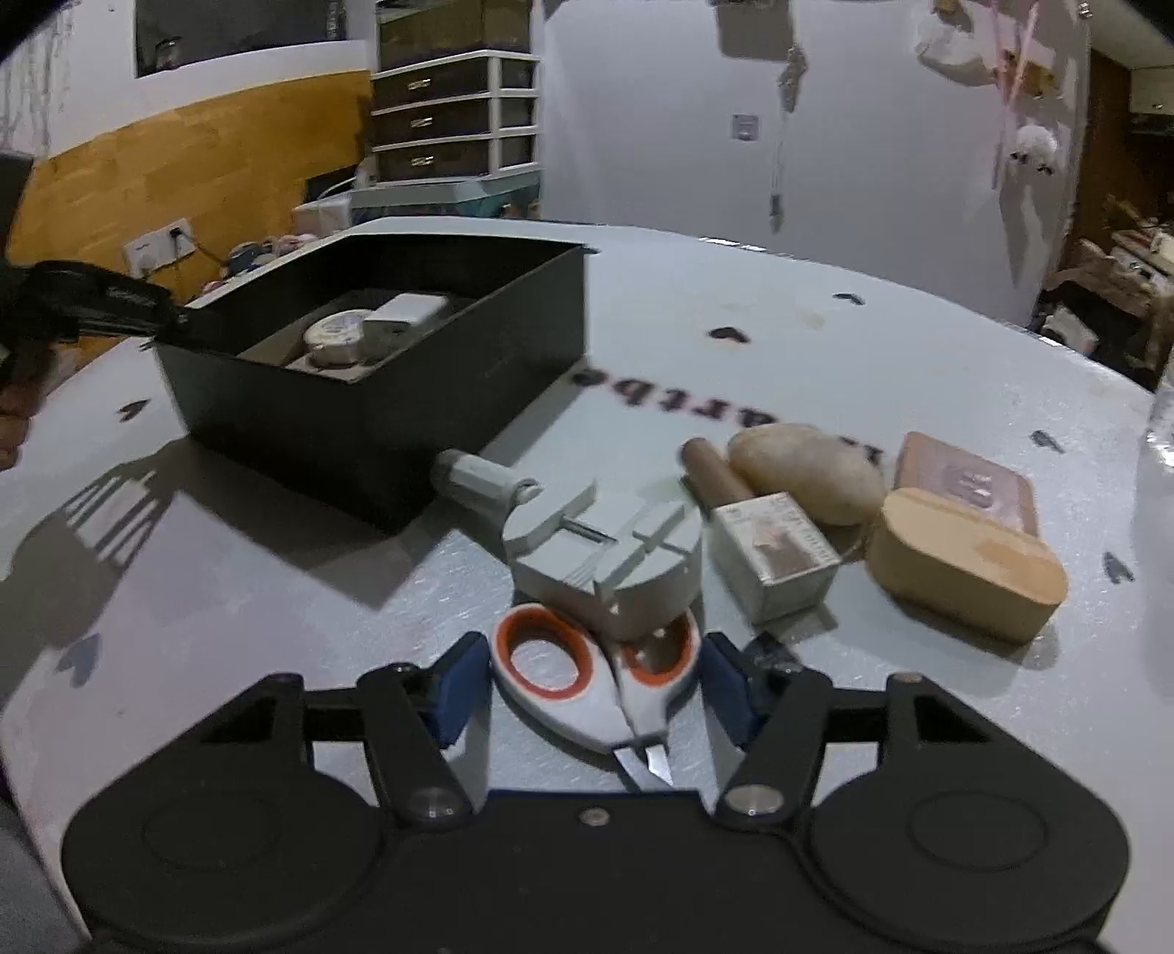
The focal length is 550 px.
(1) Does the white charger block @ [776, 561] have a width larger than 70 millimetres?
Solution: no
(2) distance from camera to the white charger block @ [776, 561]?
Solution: roughly 169 millimetres
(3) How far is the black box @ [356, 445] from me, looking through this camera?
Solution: roughly 180 millimetres
